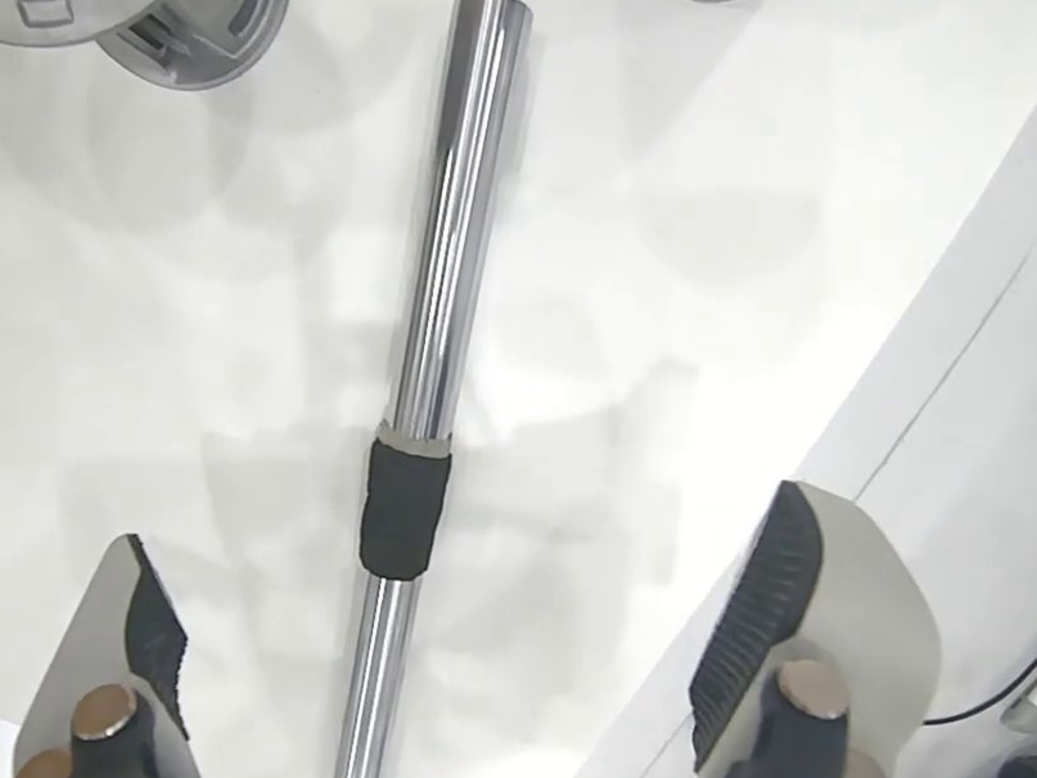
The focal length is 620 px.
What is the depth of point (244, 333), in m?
0.150
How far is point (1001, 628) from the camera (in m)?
0.887
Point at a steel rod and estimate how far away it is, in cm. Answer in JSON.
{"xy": [427, 352], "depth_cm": 14.3}
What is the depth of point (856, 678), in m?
0.079
